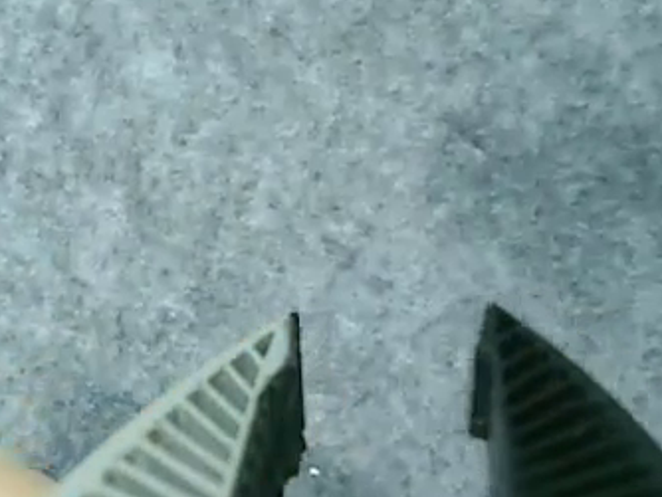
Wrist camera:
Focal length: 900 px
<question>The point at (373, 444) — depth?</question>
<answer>0.159 meters.</answer>
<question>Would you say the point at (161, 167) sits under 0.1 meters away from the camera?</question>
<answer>No.</answer>
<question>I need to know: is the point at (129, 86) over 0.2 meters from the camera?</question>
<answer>No.</answer>
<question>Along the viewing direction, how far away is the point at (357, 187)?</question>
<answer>0.146 meters.</answer>
